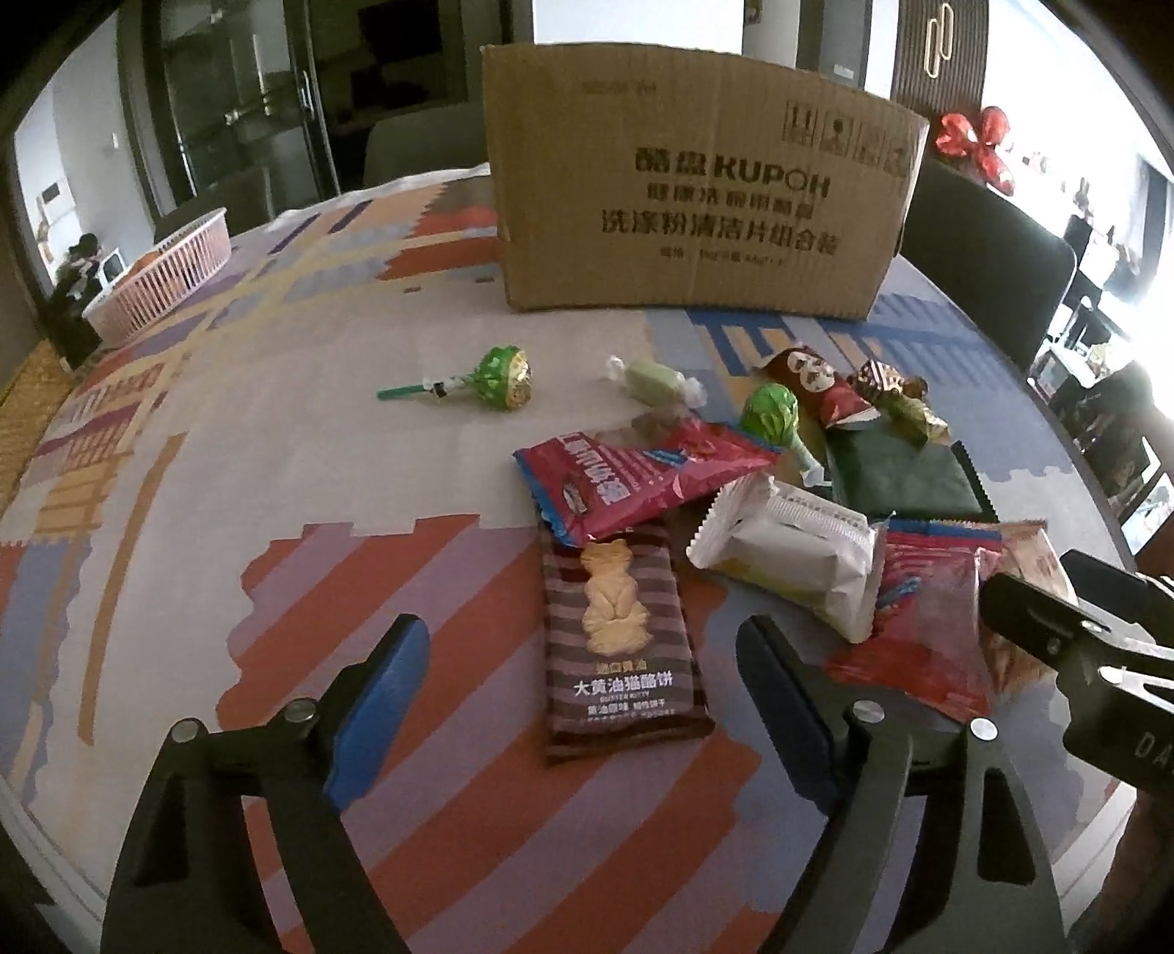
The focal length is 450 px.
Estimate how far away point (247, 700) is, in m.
0.114
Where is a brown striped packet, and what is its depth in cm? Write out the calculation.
Position in the image: (621, 667)
Edges: (547, 643), (688, 638)
Size in the image = sqrt((688 - 547)**2 + (643 - 638)**2) = 141 px
True size ~ 4.0 cm
Depth = focal length * true size / size in the image = 450 * 4.0 / 141 = 12.8 cm
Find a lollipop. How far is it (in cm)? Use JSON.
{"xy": [499, 379], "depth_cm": 17.5}
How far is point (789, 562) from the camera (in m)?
0.122
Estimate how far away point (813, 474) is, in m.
0.154
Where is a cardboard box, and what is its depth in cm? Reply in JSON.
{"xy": [654, 173], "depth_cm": 16.9}
